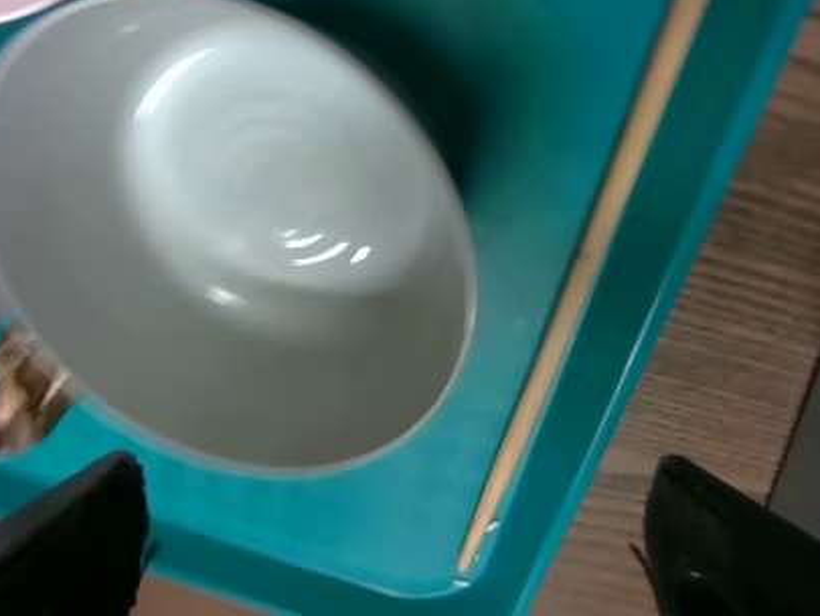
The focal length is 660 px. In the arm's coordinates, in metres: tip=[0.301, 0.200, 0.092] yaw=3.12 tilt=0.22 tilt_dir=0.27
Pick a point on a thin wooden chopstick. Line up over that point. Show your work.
Thin wooden chopstick: at (604, 221)
Where the gripper would land: (447, 289)
Offset right in the picture: about 0.035 m
Offset up in the picture: about 0.003 m
Picture right, in the arm's axes = (cos(yaw), sin(yaw)) = (cos(3.12), sin(3.12)) = (-1.000, 0.022)
Picture up, in the arm's axes = (-sin(yaw), cos(yaw)) = (-0.022, -1.000)
Move = offset right * picture right + offset up * picture up = 0.035 * (-1.000, 0.022) + 0.003 * (-0.022, -1.000) = (-0.035, -0.002) m
New position = tip + move = (0.301, 0.200) + (-0.035, -0.002) = (0.266, 0.198) m
Distance to move = sqrt((-0.035)^2 + (-0.002)^2) = 0.035 m
Lined up already (within 0.02 m)? 0.035 >= 0.02, so no
